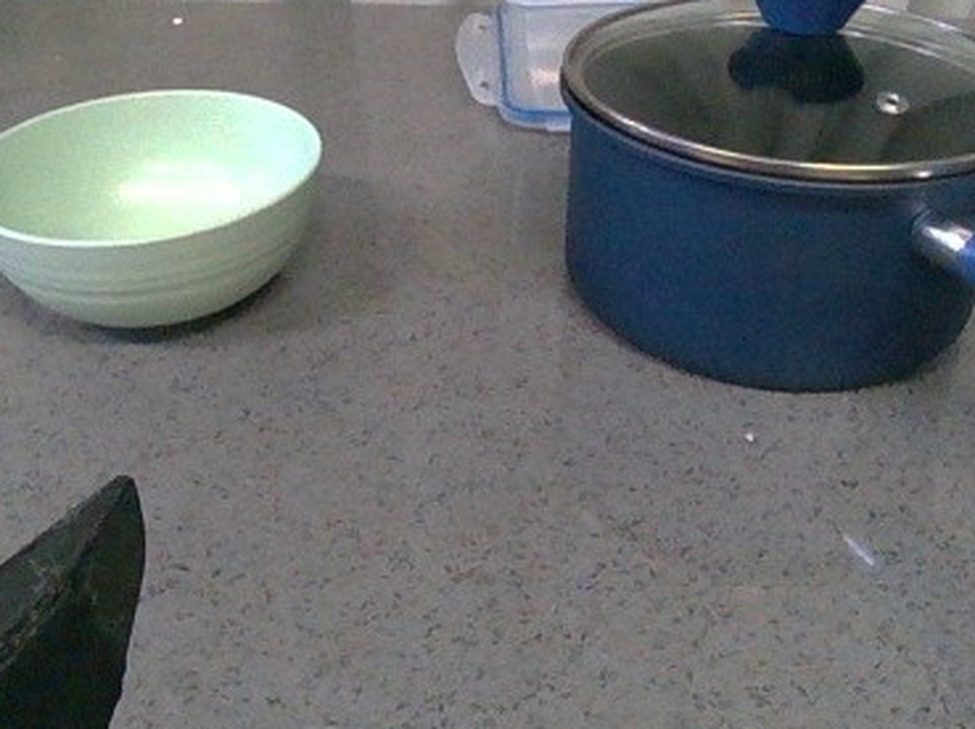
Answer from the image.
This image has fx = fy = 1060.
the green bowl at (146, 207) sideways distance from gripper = left by 15cm
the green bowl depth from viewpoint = 45cm
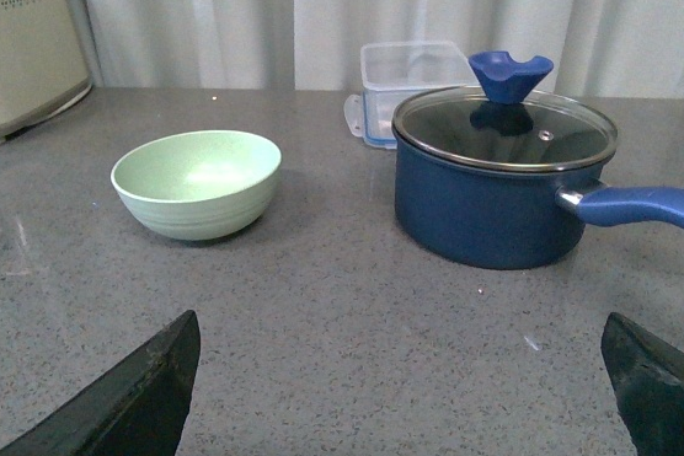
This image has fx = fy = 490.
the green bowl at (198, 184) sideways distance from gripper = left by 15cm
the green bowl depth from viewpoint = 45cm
